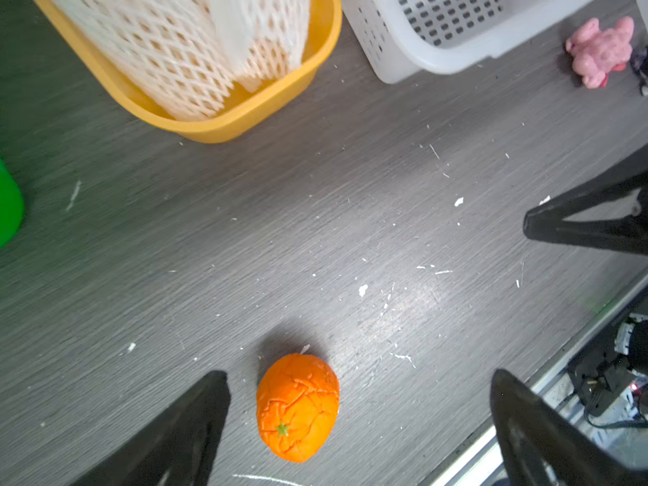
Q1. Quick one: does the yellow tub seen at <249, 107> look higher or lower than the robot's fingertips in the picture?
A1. Higher

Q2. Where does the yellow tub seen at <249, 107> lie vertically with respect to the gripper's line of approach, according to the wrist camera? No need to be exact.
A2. Up: 8 centimeters

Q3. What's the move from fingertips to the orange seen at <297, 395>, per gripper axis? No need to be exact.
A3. Left: 4 centimeters, down: 9 centimeters, forward: 6 centimeters

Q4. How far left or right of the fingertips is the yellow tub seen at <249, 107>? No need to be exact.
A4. Left: 7 centimeters

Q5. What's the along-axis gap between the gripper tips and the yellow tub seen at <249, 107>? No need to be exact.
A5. 13 centimeters

